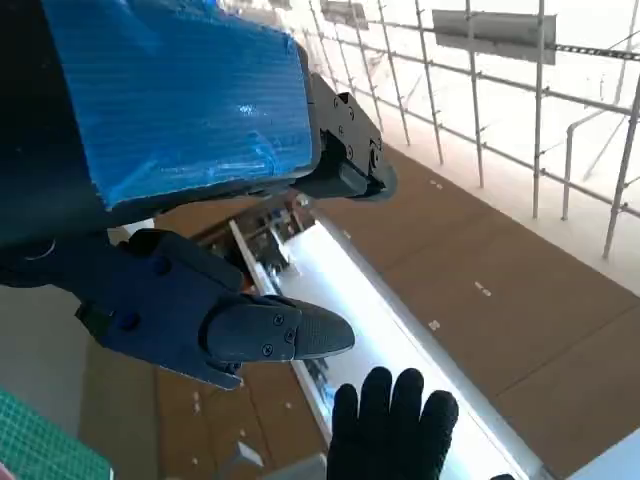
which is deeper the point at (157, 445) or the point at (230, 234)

The point at (230, 234)

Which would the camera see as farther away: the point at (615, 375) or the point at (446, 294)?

The point at (446, 294)

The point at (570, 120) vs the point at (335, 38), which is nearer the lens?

The point at (570, 120)

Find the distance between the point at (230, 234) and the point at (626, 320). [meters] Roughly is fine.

Roughly 2.9 meters

